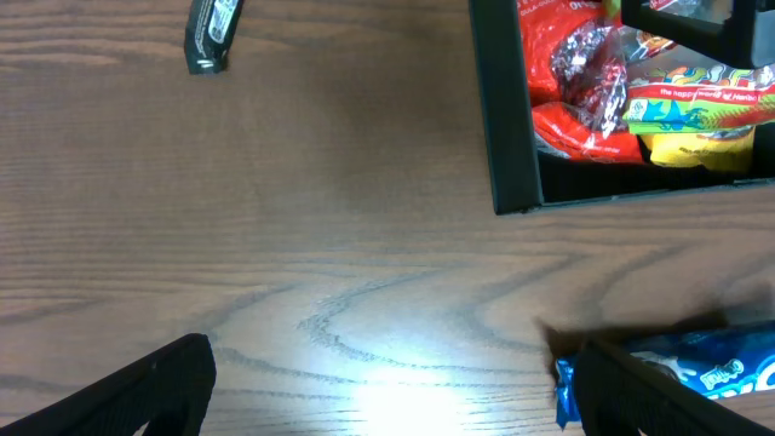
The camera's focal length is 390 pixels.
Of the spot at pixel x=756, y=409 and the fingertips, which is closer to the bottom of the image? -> the spot at pixel x=756, y=409
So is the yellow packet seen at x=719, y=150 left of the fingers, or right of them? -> right
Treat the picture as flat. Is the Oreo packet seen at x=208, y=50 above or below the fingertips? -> above
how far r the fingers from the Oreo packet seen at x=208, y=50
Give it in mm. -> about 275 mm
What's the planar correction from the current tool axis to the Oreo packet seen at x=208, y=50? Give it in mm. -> left by 131 mm / up by 58 mm
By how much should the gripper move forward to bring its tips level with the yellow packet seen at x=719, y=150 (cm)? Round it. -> about 18 cm
